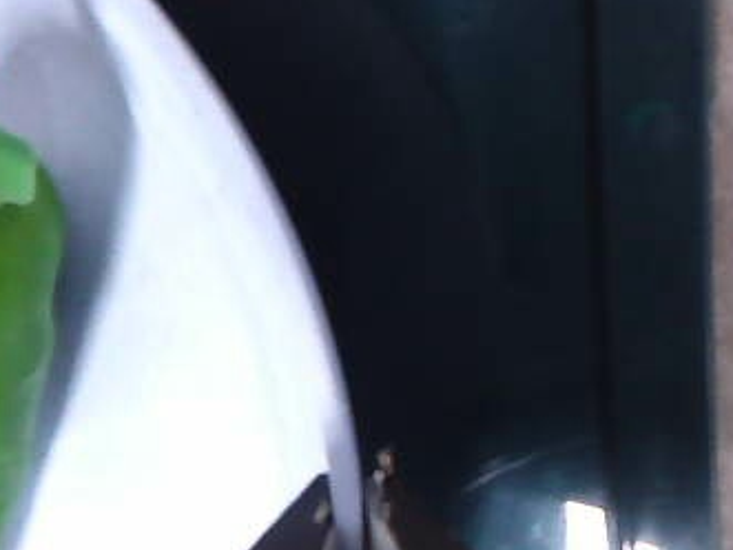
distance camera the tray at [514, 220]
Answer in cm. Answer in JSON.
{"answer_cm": 13.5}
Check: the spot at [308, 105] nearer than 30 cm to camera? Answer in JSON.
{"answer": true}
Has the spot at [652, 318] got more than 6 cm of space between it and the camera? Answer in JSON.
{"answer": true}
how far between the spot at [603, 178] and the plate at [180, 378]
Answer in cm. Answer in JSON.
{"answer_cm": 7.0}
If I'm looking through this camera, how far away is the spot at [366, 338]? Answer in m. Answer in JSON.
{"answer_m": 0.148}
